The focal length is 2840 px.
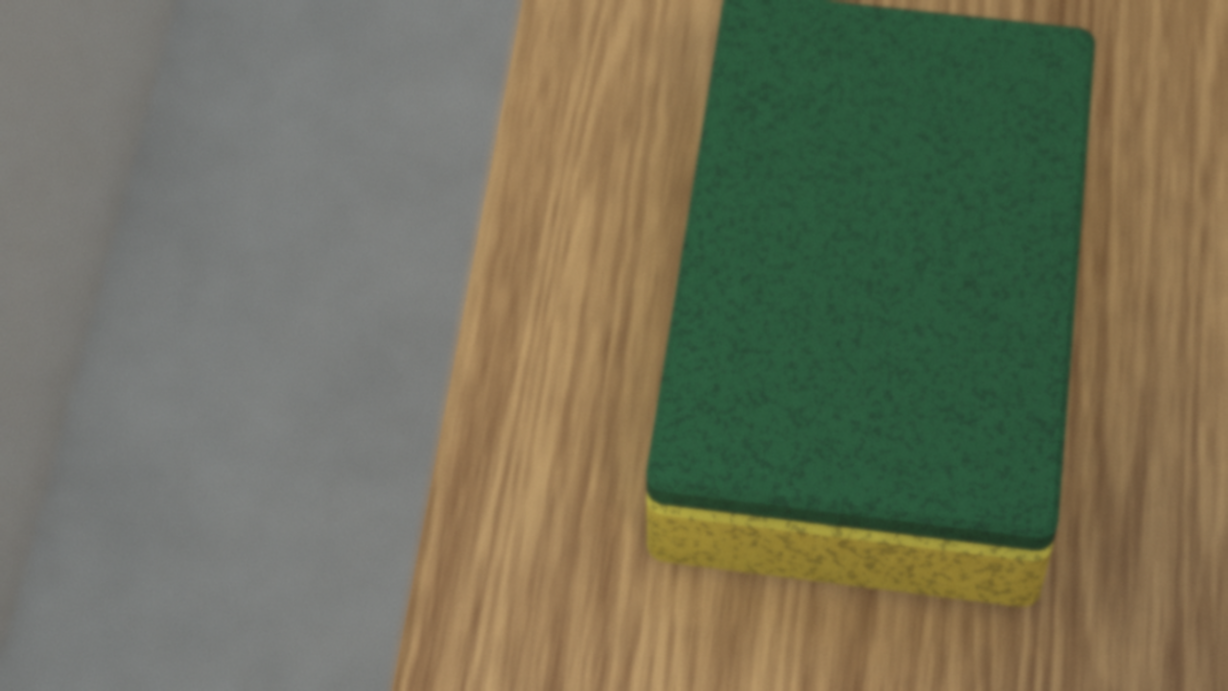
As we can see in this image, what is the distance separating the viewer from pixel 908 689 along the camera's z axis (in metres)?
0.398

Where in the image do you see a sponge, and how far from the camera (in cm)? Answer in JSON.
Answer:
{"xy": [876, 301], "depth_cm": 40.2}

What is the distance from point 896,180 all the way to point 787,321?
0.095ft

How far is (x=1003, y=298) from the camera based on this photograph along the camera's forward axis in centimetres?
40.2

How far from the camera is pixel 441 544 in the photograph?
41.1 centimetres

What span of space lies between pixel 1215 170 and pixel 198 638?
0.857 metres

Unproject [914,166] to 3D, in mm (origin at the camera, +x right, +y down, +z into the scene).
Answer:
(44, -26, 414)

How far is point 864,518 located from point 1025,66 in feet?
0.260

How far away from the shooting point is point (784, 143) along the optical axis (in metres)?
0.417

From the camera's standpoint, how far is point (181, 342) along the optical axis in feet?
4.322

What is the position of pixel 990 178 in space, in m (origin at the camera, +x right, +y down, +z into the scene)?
(0.055, -0.024, 0.413)

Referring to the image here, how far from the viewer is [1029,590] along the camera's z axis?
398 mm

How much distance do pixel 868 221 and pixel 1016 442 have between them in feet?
0.135

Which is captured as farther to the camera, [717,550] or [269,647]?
[269,647]

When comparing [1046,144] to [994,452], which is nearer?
[994,452]

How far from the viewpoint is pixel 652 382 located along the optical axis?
0.424m

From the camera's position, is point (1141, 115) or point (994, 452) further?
point (1141, 115)

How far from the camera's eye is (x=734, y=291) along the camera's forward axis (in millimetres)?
404
